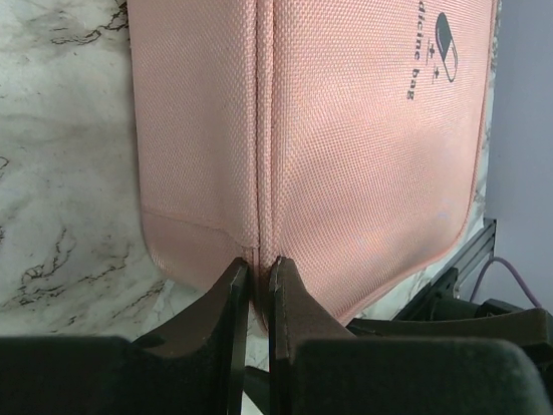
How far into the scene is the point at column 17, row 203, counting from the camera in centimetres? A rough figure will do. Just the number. 16
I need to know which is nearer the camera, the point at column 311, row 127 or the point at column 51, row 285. point at column 311, row 127
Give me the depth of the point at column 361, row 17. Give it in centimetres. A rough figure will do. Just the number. 15
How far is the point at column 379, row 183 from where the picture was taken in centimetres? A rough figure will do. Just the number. 19
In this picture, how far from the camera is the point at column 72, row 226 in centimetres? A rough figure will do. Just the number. 17
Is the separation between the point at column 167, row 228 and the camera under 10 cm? no
